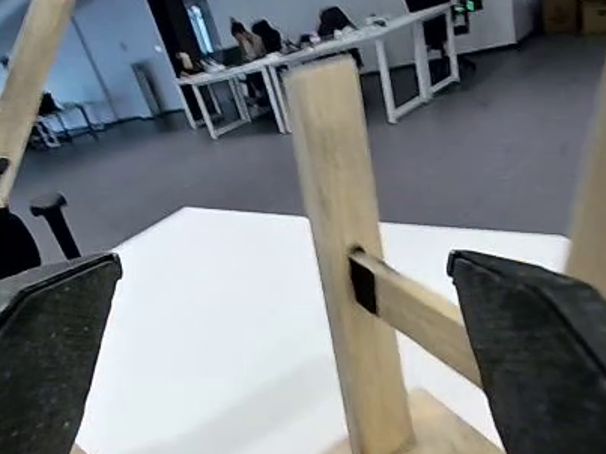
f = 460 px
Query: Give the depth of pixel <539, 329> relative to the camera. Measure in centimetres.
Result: I'd estimate 7 centimeters.
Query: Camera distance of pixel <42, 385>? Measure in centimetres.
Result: It's 7 centimeters away.
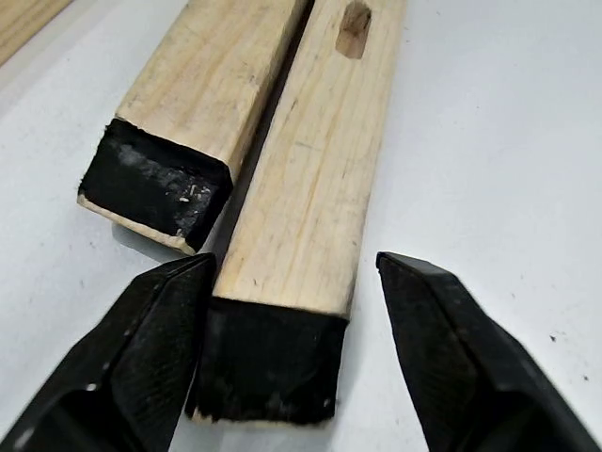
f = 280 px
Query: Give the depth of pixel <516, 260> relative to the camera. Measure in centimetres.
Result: I'd estimate 12 centimeters.
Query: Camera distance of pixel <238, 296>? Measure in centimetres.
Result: It's 8 centimeters away.
